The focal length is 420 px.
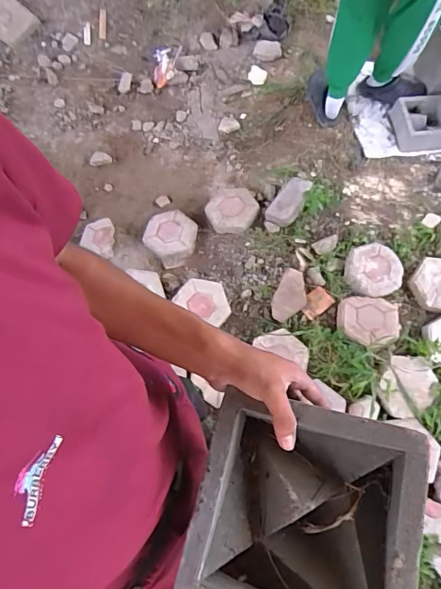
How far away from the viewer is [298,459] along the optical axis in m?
0.433

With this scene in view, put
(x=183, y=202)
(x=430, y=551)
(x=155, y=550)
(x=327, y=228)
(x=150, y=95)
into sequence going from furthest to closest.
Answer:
(x=150, y=95), (x=183, y=202), (x=327, y=228), (x=430, y=551), (x=155, y=550)

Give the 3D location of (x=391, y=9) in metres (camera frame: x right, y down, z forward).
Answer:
(0.600, -0.997, 1.477)

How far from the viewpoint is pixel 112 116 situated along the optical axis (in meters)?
1.938

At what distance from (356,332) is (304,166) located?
74.9cm

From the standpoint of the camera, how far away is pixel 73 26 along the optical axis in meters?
2.046

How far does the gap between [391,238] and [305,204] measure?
35.0cm

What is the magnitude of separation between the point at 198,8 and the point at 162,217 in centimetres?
106.8

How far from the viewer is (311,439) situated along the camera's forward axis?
0.435 m

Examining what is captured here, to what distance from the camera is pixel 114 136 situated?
1914 millimetres

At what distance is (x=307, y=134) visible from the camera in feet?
5.853

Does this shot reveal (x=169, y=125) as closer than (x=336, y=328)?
No

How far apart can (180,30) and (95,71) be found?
448mm

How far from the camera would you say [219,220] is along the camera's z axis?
1678 mm

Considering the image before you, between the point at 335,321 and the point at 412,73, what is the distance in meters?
1.152

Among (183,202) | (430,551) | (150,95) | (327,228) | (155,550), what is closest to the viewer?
(155,550)

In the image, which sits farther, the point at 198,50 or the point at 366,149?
the point at 198,50

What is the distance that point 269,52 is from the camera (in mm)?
1931

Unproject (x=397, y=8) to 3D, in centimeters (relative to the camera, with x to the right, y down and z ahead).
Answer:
(61.2, -98.7, 145.9)

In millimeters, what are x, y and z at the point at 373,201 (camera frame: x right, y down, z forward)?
(615, -372, 1692)

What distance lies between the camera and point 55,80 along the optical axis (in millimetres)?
1973

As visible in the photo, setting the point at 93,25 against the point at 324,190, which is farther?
the point at 93,25

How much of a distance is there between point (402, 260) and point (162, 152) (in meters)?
1.113
